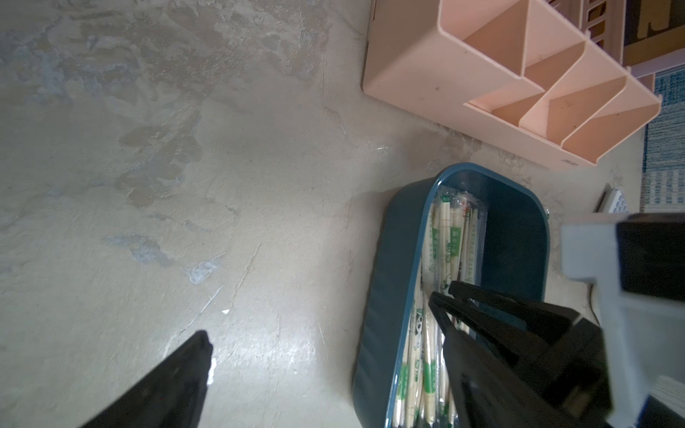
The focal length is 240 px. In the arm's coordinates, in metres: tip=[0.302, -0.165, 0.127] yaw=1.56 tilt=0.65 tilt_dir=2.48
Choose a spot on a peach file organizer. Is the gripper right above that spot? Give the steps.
Peach file organizer: at (491, 67)
Spot straight below the gripper: (276, 278)
Error right in the image: about 0.123 m
Error up in the image: about 0.139 m
Image right, in the arm's axes = (cos(yaw), sin(yaw)) = (cos(1.56), sin(1.56)) = (0.011, 1.000)
Image up, in the arm's axes = (-sin(yaw), cos(yaw)) = (-1.000, 0.011)
Move = error right * image right + error up * image up = 0.123 * (0.011, 1.000) + 0.139 * (-1.000, 0.011) = (-0.138, 0.125) m
New position = tip + move = (0.302, -0.165) + (-0.138, 0.125) = (0.164, -0.040) m
Distance to move = sqrt((-0.138)^2 + 0.125^2) = 0.186 m
Lined up (within 0.02 m)? 0.186 >= 0.02, so no
